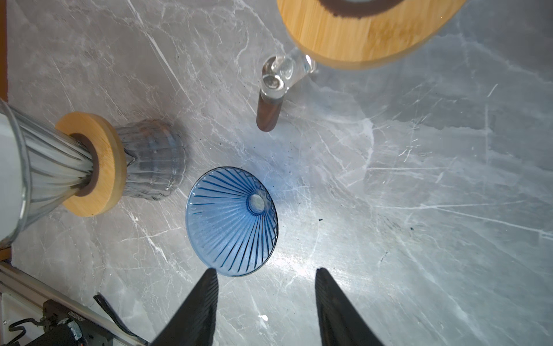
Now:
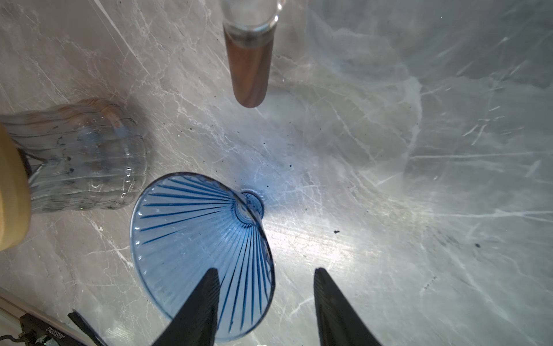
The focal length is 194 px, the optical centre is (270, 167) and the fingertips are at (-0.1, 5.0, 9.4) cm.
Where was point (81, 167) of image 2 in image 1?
[147, 165]
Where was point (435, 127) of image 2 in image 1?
[382, 150]
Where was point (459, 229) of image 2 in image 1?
[400, 218]
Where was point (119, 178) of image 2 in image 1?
[166, 175]
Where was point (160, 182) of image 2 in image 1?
[210, 173]
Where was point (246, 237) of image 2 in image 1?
[255, 223]
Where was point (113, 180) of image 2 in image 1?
[162, 176]
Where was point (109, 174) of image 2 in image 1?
[161, 171]
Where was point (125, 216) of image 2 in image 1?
[159, 208]
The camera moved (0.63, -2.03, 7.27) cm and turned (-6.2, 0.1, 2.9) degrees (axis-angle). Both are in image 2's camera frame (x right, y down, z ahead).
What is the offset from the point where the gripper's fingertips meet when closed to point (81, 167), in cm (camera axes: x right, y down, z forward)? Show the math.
In image 1: (147, 165)
Lens distortion: small
Without the rotation = (147, 165) rotated by (6.2, -0.1, -2.9) degrees = (145, 150)
Parallax in x = 145 − 81 = 64 px
Pixels from centre = 145 − 270 = -125 px
Depth = (focal length × move right − pixels from centre × move ahead) ÷ parallax = (194 × 0.63 − (-125) × 7.27) ÷ 64 = (122.22 − (-908.75)) ÷ 64 = 1030.97 ÷ 64 = 16.1 cm
Right of the camera = (x − centre x) × depth ÷ focal length = (81 − 270) × 16.1 ÷ 194 = -15.7 cm
Down from the camera = (y − centre y) × depth ÷ focal length = (167 − 167) × 16.1 ÷ 194 = 0.0 cm
Offset = (right, down, depth) − fingertips = (-15.7, 0.0, 16.1) − (-0.1, 5.0, 9.4) = (-15.6, -5.0, 6.7) cm
Is that point where the fingertips would close? no
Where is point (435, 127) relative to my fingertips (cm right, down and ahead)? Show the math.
In image 1: (382, 150)
Lens distortion: small
Without the rotation = (382, 150) rotated by (6.2, -0.1, -2.9) degrees = (382, 123)
Parallax in x = 382 − 435 = -53 px
Pixels from centre = 382 − 270 = 112 px
Depth = (focal length × move right − pixels from centre × move ahead) ÷ parallax = (194 × 0.63 − 112 × 7.27) ÷ (-53) = (122.22 − 814.24) ÷ (-53) = -692.02 ÷ (-53) = 13.1 cm
Right of the camera ≈ 11.2 cm
Down from the camera ≈ -2.5 cm
Offset = (right, down, depth) − fingertips = (11.2, -2.5, 13.1) − (-0.1, 5.0, 9.4) = (11.3, -7.5, 3.7) cm
Is that point where the fingertips would close? no
